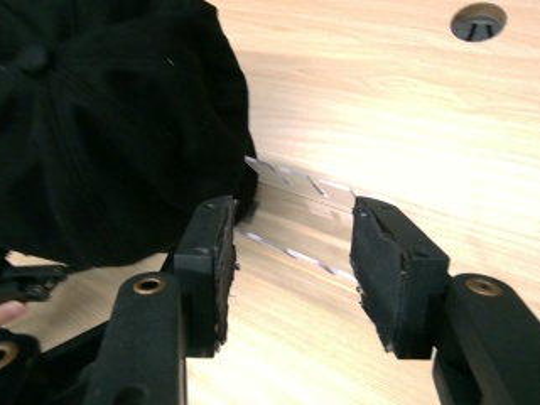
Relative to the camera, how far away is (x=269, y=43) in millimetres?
454

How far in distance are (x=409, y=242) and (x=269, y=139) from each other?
0.340 meters

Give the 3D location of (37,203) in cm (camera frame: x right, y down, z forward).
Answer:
(-13.3, 0.0, 20.6)

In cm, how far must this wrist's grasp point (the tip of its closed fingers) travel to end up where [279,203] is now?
26.7

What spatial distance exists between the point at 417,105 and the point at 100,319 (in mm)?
409

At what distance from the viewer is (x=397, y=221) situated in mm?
90

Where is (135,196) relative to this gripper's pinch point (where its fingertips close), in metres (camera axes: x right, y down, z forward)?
(-0.090, -0.012, 0.113)

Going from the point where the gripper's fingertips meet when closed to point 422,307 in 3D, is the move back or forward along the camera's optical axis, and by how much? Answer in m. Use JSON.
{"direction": "back", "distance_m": 0.036}

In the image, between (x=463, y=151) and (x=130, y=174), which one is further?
(x=463, y=151)

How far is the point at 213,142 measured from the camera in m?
0.251

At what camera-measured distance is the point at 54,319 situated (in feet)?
1.399

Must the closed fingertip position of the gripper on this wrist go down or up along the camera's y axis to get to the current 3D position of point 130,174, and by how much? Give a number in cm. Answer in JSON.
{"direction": "up", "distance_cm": 2.5}

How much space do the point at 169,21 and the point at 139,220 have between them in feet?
0.400

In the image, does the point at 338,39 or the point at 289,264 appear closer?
the point at 289,264

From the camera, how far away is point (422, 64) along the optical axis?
0.376m

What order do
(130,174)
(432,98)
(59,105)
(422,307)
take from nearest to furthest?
1. (422,307)
2. (59,105)
3. (130,174)
4. (432,98)

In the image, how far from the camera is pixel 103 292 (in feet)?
1.365

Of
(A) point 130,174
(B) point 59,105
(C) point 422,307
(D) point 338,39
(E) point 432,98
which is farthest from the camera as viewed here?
(D) point 338,39

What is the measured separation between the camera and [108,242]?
0.229m

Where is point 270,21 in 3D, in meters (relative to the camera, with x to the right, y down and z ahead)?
(0.001, -0.231, 0.464)

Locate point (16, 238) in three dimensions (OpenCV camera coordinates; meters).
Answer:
(-0.153, 0.022, 0.215)

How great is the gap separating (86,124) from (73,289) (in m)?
0.311

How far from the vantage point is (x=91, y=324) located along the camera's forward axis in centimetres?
40.8

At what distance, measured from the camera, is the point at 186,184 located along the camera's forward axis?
0.251 m

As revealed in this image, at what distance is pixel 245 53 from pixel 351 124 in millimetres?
177

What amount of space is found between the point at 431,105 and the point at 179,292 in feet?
1.172

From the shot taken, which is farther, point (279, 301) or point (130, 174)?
point (279, 301)
